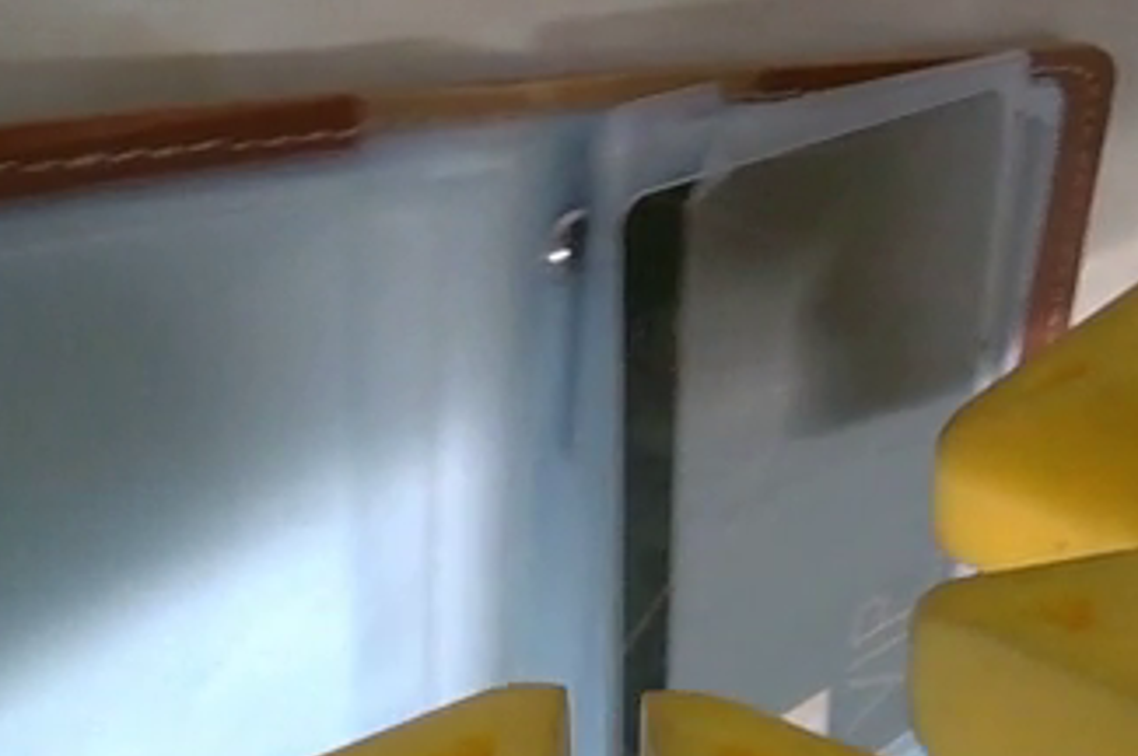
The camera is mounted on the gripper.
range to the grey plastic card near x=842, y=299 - 15.3 centimeters
